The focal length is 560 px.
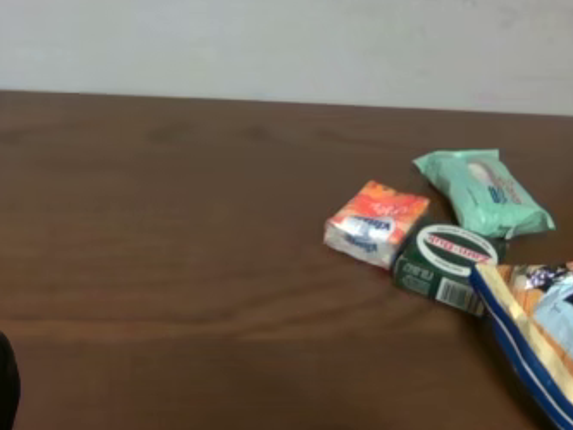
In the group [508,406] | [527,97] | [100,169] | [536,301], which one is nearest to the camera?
[536,301]

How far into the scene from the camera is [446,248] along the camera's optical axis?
1.275 ft

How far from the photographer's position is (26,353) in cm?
30.4

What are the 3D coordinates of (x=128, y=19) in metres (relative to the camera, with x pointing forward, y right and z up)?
(0.551, -0.159, 0.197)

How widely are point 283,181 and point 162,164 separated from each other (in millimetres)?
105

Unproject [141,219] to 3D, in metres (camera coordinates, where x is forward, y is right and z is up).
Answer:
(0.415, -0.107, -0.003)

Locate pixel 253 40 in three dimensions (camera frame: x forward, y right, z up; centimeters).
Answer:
(58.4, -3.5, 18.6)

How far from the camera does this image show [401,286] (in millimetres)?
384

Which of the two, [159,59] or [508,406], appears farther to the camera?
[159,59]

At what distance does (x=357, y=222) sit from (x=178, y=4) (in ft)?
1.01

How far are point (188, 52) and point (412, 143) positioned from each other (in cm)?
25.4

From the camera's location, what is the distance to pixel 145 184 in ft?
1.49

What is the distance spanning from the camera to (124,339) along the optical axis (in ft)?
1.05

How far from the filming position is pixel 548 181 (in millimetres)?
543

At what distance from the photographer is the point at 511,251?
43.5 centimetres

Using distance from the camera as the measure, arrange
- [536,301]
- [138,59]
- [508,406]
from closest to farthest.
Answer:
1. [536,301]
2. [508,406]
3. [138,59]

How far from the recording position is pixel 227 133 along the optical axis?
0.55 meters

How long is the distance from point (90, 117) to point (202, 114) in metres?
0.11

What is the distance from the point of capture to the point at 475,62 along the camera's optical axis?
2.100 feet

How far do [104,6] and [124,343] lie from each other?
0.37 meters

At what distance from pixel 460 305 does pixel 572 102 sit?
0.46m

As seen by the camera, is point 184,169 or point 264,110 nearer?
point 184,169

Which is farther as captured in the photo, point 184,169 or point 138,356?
point 184,169
